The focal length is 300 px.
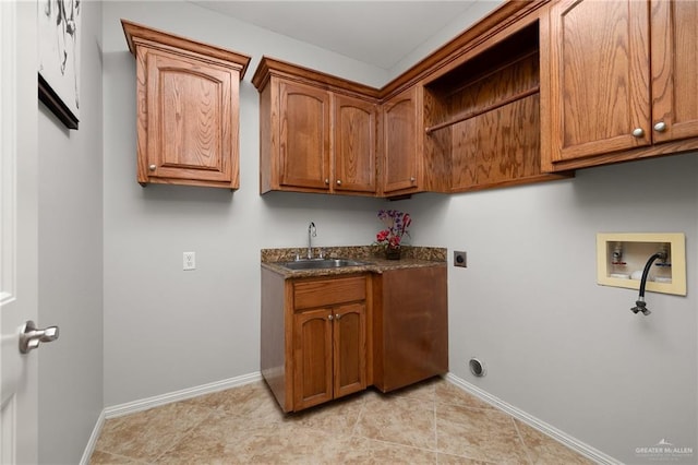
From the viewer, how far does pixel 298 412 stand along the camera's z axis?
1.87 metres

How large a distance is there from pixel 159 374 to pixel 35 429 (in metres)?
1.43

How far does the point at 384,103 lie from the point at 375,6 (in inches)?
25.3

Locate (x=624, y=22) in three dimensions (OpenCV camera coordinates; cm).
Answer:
(105, -80, 115)

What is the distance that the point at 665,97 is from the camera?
1.06 m

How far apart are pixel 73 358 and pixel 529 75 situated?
9.01ft

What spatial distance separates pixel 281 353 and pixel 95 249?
3.90ft

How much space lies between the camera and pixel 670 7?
104 cm

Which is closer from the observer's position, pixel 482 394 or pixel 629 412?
pixel 629 412

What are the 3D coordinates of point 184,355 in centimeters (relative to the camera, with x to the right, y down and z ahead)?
(-110, 82, 202)

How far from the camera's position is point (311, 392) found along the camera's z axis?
1.84 m

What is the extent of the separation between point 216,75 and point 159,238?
1097 mm

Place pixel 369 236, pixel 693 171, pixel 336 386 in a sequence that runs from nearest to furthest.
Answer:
pixel 693 171 < pixel 336 386 < pixel 369 236

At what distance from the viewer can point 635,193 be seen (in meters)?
1.36

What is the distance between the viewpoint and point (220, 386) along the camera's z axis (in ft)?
6.94

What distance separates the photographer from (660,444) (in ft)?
4.28

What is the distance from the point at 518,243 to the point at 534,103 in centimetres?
83

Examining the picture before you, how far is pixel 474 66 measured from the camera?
6.40 feet

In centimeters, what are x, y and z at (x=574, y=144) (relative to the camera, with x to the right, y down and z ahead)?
(98, -38, 130)

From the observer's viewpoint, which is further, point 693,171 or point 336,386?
point 336,386

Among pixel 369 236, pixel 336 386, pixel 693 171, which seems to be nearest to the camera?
pixel 693 171

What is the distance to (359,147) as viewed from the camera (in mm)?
2373

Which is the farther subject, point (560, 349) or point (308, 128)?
point (308, 128)
